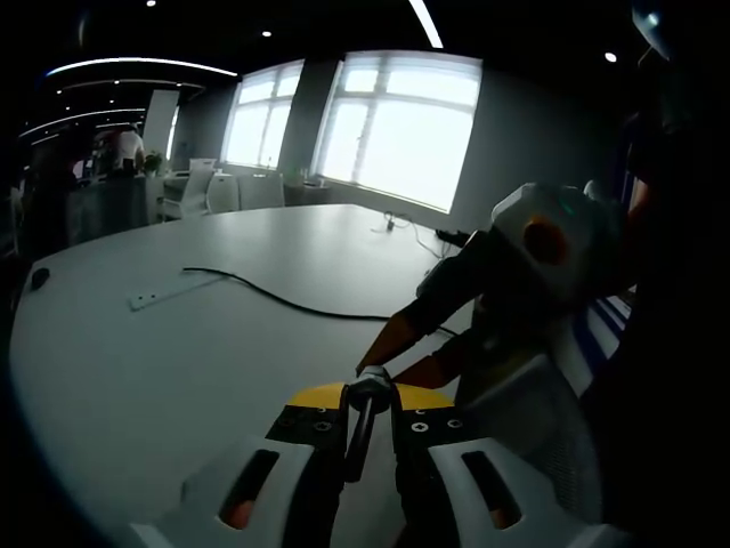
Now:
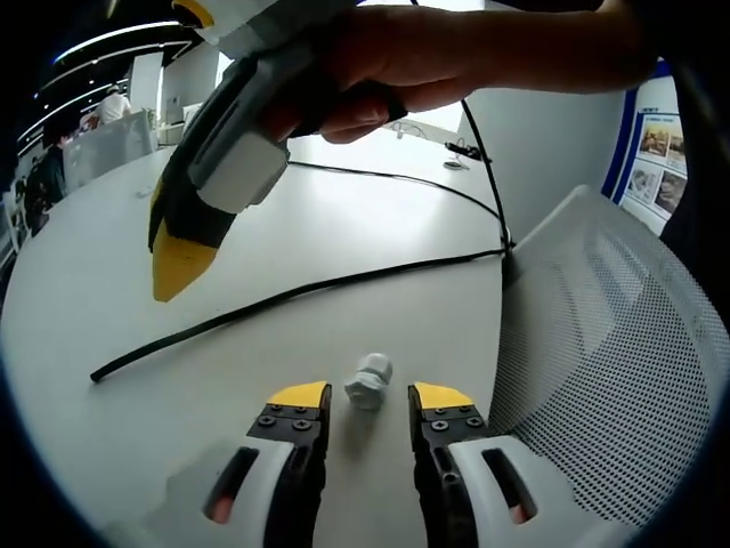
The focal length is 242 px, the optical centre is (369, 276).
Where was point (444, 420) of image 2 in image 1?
on the gripper
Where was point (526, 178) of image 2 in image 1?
hidden
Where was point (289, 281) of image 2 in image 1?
hidden
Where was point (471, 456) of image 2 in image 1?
on the gripper
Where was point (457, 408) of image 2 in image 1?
on the gripper
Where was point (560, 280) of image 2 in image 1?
hidden
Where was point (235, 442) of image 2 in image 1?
on the gripper
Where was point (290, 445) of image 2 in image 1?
on the gripper
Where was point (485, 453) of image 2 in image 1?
on the gripper
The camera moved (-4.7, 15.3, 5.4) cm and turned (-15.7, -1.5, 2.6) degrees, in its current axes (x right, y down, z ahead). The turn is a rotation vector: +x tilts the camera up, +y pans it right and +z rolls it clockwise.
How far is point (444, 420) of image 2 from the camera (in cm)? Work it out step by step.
In image 1: it moves with the camera, so can't triangulate
Depth: about 7.5 cm
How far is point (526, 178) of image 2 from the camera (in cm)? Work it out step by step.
In image 1: hidden, so can't triangulate
Depth: about 179.9 cm
